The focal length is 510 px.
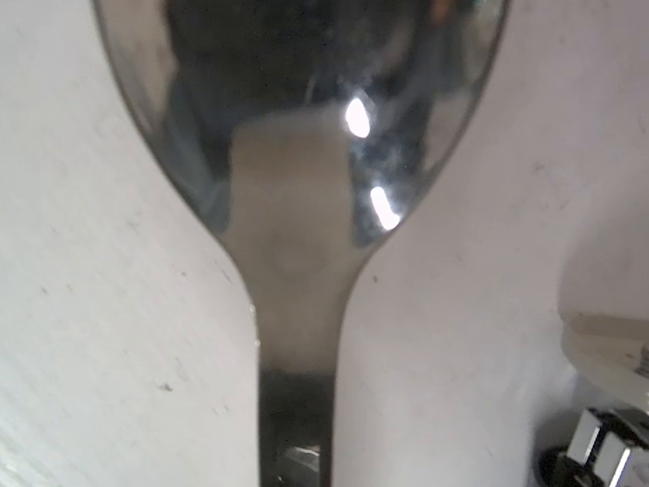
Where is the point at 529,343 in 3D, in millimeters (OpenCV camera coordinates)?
(54, 25, 138)

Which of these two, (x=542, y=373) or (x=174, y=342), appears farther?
(x=542, y=373)

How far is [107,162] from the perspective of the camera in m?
0.100

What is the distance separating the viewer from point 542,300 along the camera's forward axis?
13.5 cm

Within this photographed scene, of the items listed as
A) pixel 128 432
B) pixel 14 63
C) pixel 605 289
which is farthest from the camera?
pixel 605 289

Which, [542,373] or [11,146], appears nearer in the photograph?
[11,146]

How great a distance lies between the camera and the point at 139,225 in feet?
0.341

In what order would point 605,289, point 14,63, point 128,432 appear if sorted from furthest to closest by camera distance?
point 605,289 > point 128,432 > point 14,63

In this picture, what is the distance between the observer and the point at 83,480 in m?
0.113

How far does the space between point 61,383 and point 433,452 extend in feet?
0.308

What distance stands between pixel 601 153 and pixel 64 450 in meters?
0.142

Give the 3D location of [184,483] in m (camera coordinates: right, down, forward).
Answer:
(-0.034, 0.054, 0.120)

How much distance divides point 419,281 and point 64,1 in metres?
0.091

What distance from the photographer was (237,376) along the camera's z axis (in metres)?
0.118

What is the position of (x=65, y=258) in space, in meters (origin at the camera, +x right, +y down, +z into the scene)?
(-0.052, 0.003, 0.102)

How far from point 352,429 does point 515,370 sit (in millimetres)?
46

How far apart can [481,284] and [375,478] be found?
0.181 ft

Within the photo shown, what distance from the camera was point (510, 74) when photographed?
4.68 inches

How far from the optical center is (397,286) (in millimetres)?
123

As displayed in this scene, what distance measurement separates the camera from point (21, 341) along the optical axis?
10.3 centimetres

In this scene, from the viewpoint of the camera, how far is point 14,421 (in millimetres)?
106

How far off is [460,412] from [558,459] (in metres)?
0.030
